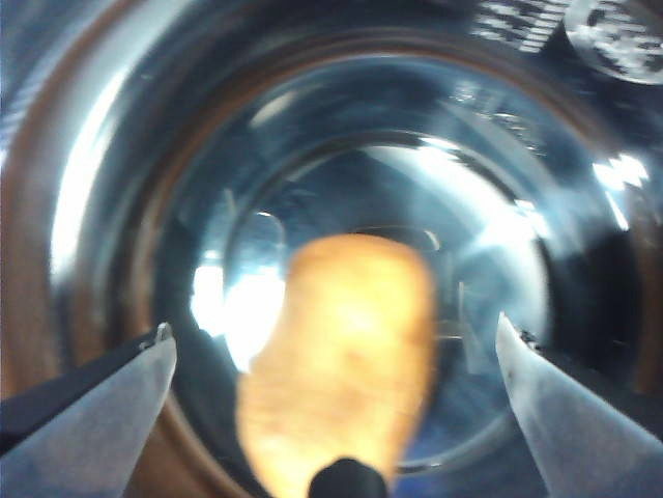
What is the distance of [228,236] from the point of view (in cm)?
19.8

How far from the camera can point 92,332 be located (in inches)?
6.27

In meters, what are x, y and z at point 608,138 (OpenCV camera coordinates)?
(0.085, -0.035, 0.149)

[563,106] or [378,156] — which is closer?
[563,106]

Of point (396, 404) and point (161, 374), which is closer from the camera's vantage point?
point (161, 374)

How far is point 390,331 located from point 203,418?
5.0cm

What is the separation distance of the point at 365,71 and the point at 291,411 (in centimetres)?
11.9

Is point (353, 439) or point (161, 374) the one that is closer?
point (161, 374)

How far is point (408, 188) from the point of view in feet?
0.670

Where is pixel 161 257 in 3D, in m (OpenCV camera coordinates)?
(-0.070, 0.004, 0.183)

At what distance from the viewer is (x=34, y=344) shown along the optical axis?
13.7 centimetres

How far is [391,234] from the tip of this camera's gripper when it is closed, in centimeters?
8.0

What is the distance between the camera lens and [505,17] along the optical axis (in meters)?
0.129

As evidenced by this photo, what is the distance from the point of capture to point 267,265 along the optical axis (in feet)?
0.669

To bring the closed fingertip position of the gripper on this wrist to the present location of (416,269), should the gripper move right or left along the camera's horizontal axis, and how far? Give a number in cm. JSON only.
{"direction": "right", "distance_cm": 2.1}

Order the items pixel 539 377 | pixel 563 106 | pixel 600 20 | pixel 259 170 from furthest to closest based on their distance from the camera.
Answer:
pixel 259 170 → pixel 563 106 → pixel 600 20 → pixel 539 377

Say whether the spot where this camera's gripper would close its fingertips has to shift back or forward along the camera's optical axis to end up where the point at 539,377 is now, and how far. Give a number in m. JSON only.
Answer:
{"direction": "back", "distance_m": 0.042}

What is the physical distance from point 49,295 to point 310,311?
0.082m

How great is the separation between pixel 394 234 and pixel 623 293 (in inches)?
3.46

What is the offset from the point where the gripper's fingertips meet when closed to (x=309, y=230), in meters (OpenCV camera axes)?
(-0.013, -0.033, 0.071)

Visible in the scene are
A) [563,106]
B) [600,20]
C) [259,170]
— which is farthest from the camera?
[259,170]

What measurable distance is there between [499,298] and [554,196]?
0.154ft

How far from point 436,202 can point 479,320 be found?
0.053 meters

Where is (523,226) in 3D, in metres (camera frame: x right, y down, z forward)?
(0.077, -0.009, 0.195)

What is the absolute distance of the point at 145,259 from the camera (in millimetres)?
179

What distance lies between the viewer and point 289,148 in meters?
0.192

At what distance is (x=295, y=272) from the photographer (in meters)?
0.132
